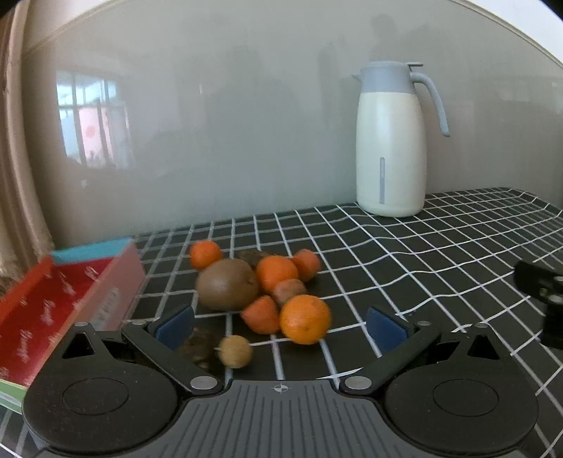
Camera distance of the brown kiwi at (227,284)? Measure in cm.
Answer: It's roughly 22.2 cm from the lens.
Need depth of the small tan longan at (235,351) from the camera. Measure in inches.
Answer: Its depth is about 7.0 in.
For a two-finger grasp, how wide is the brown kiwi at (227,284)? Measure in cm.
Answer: Probably around 5.8 cm.
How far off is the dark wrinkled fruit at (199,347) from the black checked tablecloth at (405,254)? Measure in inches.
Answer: About 10.2 in.
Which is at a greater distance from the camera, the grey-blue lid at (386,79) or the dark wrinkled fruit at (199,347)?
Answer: That's the grey-blue lid.
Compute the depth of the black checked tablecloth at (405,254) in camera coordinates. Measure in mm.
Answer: 305 mm from the camera.
